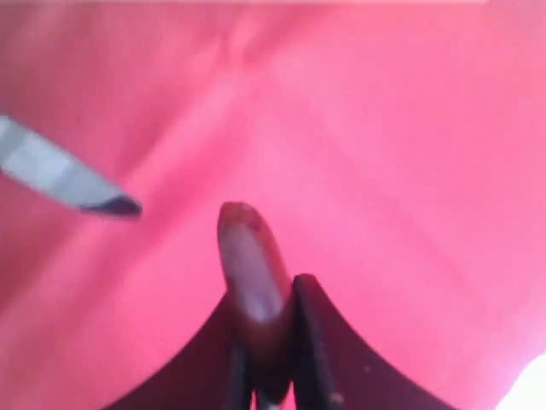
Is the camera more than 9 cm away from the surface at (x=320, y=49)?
Yes

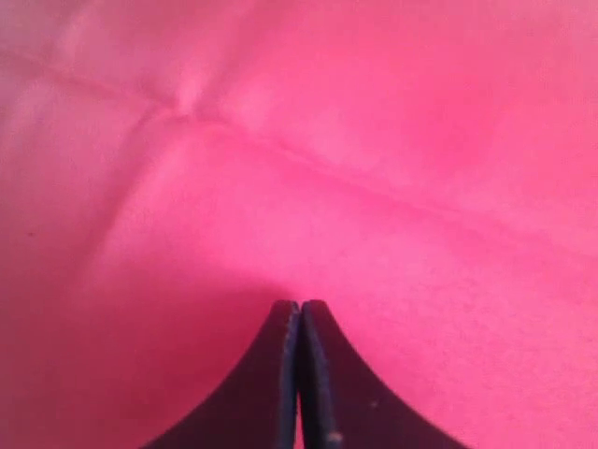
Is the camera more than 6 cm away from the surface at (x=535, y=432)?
Yes

